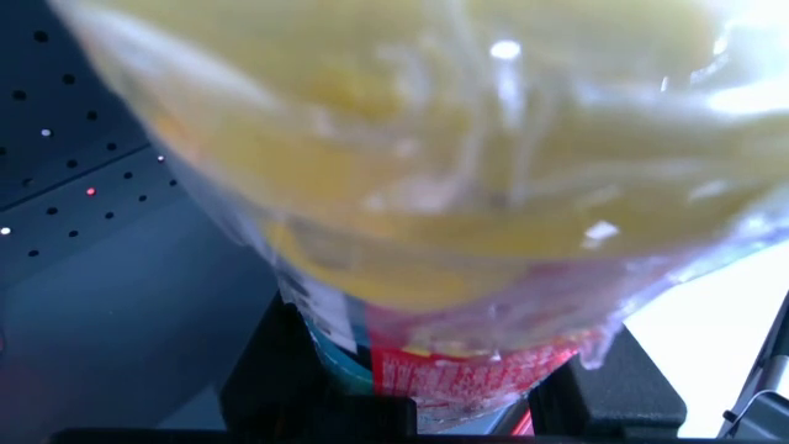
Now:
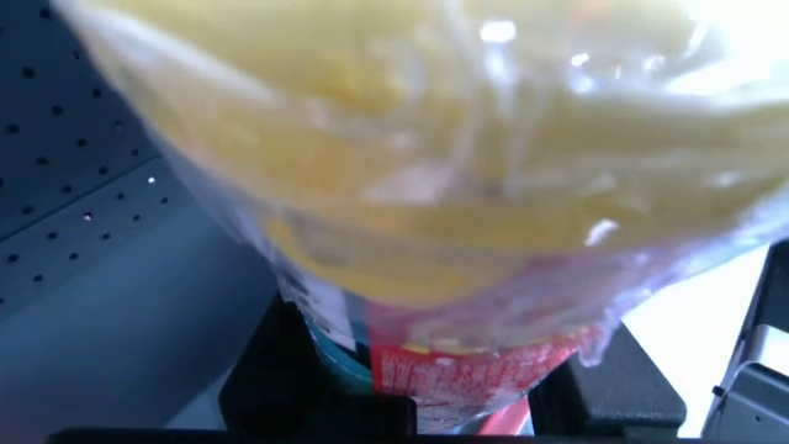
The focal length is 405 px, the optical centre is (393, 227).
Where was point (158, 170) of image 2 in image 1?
hidden
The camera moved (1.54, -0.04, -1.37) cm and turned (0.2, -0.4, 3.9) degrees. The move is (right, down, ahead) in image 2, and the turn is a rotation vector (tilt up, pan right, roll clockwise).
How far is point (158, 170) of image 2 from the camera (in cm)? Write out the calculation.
In image 1: hidden, so can't triangulate
Estimated depth ≈ 31.5 cm
